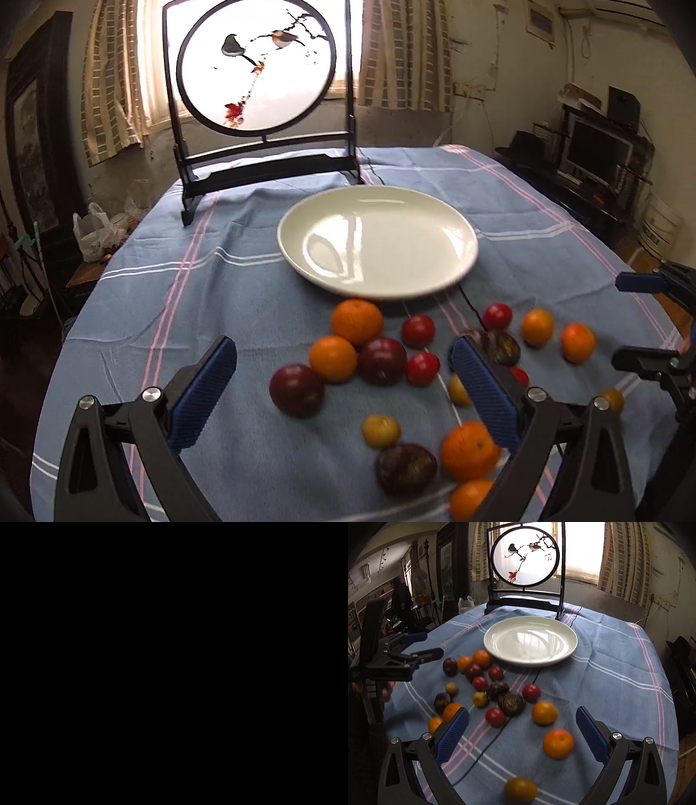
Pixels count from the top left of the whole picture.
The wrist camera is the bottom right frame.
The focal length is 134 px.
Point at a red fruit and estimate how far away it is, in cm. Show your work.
Pixel: (495, 716)
Endpoints: (488, 710), (503, 725)
Size in pixels = sqrt((503 - 488)**2 + (725 - 710)**2) = 21 px
Physical size ~ 3.2 cm
Distance = focal length * physical size / size in pixels = 134 * 3.2 / 21 = 20.4 cm
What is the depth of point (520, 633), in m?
0.411
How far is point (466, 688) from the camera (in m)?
0.259
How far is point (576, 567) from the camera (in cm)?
83.6
